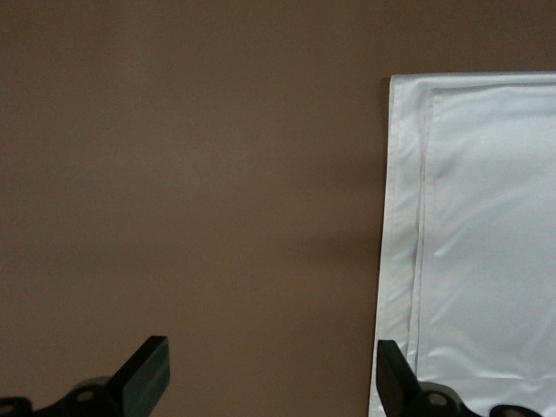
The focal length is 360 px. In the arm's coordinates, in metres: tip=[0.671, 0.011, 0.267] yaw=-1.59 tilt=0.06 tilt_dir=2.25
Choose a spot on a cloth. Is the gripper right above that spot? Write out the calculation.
Cloth: pixel (482, 287)
Spot straight below the gripper: (297, 245)
Offset right in the picture ~ 0.223 m
Offset up in the picture ~ -0.054 m
Picture right, in the arm's axes = (cos(yaw), sin(yaw)) = (cos(-1.59), sin(-1.59)) = (-0.019, -1.000)
Picture up, in the arm's axes = (-sin(yaw), cos(yaw)) = (1.000, -0.019)
Move = offset right * picture right + offset up * picture up = 0.223 * (-0.019, -1.000) + (-0.054) * (1.000, -0.019) = (-0.058, -0.222) m
Target = tip + move = (0.671, 0.011) + (-0.058, -0.222) = (0.613, -0.211) m
Length of the move = sqrt((-0.058)**2 + (-0.222)**2) = 0.229 m
Lined up (within 0.02 m)? 0.229 >= 0.02, so no
